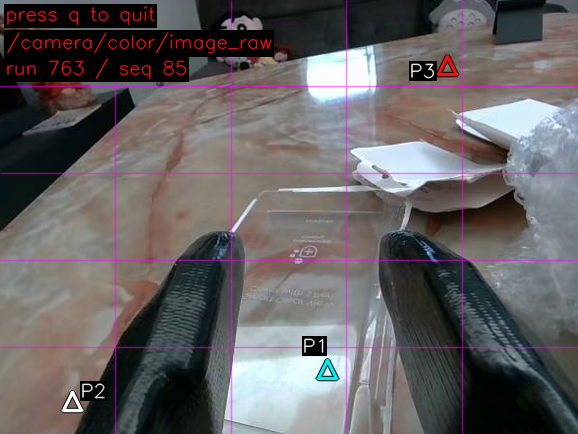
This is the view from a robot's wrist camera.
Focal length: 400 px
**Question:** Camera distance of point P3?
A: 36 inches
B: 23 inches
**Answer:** B

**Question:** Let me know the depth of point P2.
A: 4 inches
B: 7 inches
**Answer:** B

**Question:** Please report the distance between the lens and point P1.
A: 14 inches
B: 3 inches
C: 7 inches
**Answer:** C

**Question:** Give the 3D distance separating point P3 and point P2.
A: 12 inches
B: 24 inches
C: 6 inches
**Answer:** B

